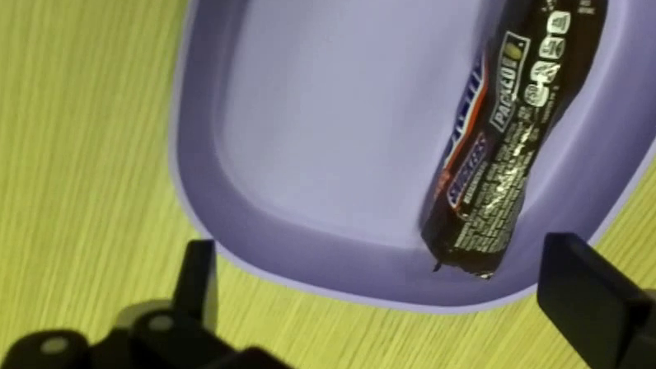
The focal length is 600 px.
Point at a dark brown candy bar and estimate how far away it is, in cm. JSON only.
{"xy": [536, 56], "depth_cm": 21.0}
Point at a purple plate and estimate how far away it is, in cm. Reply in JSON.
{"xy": [346, 2], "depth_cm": 23.3}
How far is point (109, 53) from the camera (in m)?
0.24
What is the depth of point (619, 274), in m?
0.13
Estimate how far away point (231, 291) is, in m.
0.29
